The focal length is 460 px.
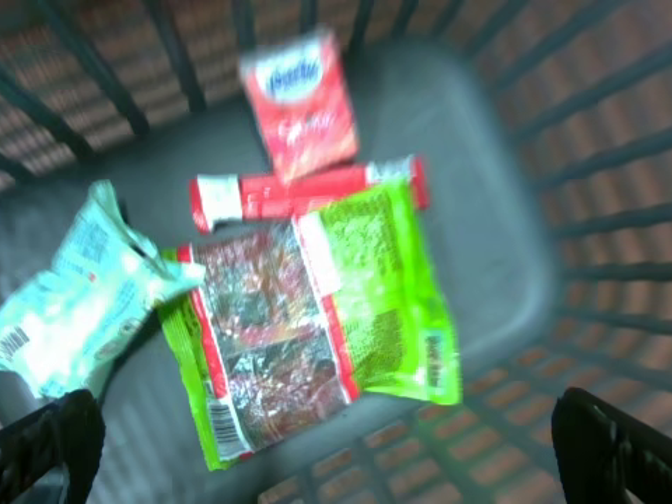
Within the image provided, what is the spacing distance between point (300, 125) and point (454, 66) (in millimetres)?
122

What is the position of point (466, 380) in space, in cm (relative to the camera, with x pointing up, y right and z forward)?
(-8.3, 8.5, 29.6)

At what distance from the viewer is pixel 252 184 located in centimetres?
28.3

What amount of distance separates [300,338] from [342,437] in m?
0.076

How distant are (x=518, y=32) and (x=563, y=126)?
0.058 m

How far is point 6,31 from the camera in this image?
0.533ft

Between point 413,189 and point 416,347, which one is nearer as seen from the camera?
point 416,347

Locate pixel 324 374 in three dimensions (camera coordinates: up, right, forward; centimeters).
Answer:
(-7.2, -0.7, 26.6)

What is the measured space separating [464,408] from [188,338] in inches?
6.72

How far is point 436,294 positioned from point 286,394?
0.107 meters

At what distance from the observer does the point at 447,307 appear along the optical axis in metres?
0.307

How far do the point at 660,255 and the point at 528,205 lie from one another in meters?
0.089

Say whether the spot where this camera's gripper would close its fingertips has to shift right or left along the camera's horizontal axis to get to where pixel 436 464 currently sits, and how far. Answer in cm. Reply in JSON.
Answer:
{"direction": "right", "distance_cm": 5.3}

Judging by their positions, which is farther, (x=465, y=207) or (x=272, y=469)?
(x=465, y=207)

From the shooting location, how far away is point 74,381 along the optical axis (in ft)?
0.812

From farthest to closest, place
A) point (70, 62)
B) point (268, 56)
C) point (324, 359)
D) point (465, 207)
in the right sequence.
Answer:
point (465, 207) > point (324, 359) > point (268, 56) > point (70, 62)

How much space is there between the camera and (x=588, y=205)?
26.3 cm

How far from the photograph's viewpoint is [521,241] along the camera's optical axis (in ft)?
1.025

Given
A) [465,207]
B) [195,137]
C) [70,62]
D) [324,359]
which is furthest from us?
[465,207]

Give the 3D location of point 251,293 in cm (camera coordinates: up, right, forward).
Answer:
(-2.4, -5.0, 26.8)

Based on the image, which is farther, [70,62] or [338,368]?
[338,368]

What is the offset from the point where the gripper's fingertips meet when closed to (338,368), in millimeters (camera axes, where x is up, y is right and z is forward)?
(-35, 3, 171)

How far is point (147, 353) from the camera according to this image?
0.281 metres

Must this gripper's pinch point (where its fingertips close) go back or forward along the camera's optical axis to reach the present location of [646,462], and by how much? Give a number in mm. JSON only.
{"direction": "back", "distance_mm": 27}

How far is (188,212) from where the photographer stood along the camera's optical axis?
28.8 cm

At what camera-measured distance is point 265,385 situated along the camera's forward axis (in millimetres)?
264

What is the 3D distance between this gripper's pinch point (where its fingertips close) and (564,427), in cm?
4.8
